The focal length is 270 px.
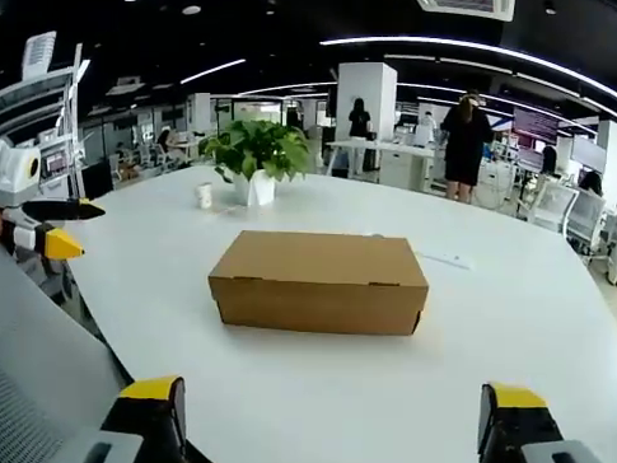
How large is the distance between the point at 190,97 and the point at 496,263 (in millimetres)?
7503

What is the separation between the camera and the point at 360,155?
4.620 metres

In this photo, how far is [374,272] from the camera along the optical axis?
1.154 feet

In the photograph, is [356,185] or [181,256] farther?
[356,185]

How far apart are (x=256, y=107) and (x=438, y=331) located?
6.747m

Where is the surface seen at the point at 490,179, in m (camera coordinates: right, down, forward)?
(2.070, -0.652, 2.551)

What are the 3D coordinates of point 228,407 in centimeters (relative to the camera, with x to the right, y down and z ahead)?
(-9.8, 20.0, 25.3)

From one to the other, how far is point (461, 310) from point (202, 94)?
7193 millimetres

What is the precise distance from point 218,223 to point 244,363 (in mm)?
545

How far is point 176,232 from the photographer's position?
736 mm

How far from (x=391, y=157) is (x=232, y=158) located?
9.402 ft

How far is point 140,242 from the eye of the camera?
67.8 centimetres

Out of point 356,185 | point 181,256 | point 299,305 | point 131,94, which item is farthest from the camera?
point 131,94

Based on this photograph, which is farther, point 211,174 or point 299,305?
point 211,174

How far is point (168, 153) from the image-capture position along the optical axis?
488.8 centimetres

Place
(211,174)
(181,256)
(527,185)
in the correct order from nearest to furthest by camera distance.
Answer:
(181,256) → (211,174) → (527,185)

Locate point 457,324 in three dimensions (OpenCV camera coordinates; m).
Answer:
(0.241, 0.149, 0.369)

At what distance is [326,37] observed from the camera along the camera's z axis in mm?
3787

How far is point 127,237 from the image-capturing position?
71.6 centimetres

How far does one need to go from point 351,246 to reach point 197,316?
11.05 inches

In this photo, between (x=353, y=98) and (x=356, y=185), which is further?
(x=353, y=98)

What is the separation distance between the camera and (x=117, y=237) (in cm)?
72.3

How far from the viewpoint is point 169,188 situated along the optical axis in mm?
1299
